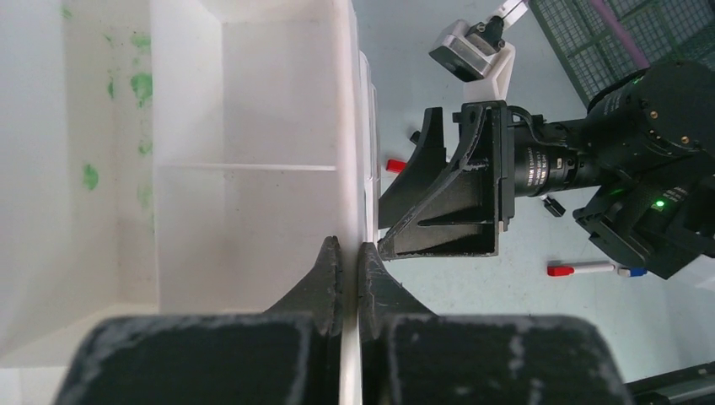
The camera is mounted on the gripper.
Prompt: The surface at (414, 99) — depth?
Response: I'd estimate 442 mm.

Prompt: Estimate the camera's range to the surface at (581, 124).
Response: Close to 263 mm.

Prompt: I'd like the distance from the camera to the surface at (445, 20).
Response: I'd say 457 mm.

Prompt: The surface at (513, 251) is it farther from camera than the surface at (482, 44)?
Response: Yes

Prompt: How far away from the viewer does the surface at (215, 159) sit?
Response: I'd say 218 mm.

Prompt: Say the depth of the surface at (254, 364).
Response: Roughly 31 mm.

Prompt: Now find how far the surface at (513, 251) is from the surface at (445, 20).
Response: Best guess: 307 mm.

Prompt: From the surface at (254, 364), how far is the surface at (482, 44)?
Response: It's about 268 mm.

